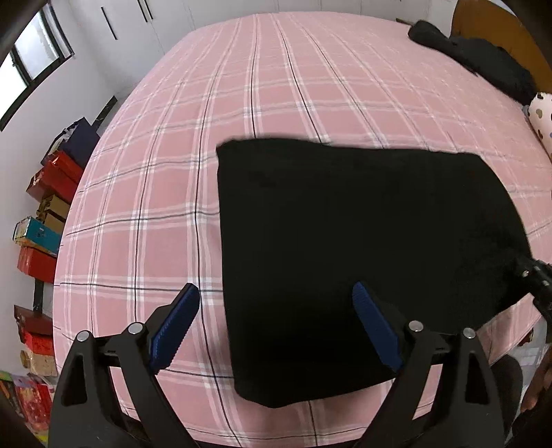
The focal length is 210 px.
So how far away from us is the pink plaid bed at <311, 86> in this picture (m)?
0.304 m

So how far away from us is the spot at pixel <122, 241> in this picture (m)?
0.204 m

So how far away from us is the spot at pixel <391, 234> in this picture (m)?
0.160 m

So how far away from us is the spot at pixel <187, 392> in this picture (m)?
0.127 m

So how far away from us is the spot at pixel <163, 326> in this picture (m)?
0.074 m

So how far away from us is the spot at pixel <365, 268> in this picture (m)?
0.151 m

